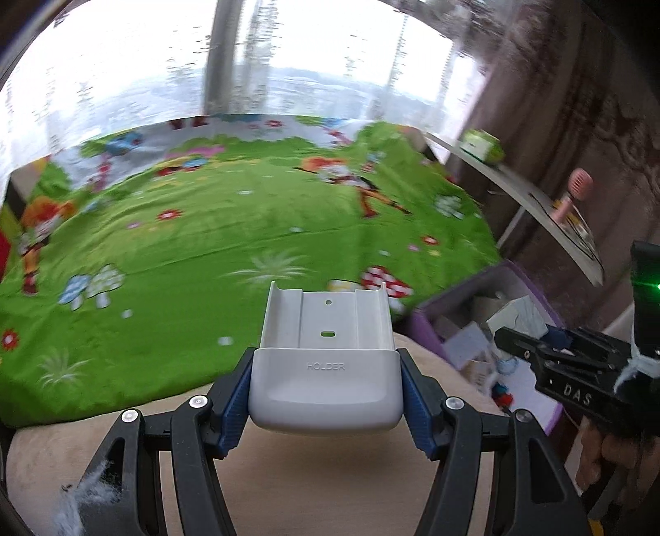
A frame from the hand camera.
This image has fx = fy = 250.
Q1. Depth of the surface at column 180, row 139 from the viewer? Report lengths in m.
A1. 0.468m

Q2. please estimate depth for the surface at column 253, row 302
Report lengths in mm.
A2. 244mm

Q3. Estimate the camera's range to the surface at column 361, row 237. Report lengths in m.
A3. 0.346m

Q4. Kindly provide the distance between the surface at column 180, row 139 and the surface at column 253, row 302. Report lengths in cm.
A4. 51.4cm

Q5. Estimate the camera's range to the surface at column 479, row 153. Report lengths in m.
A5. 0.567m

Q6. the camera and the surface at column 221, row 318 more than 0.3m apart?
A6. No

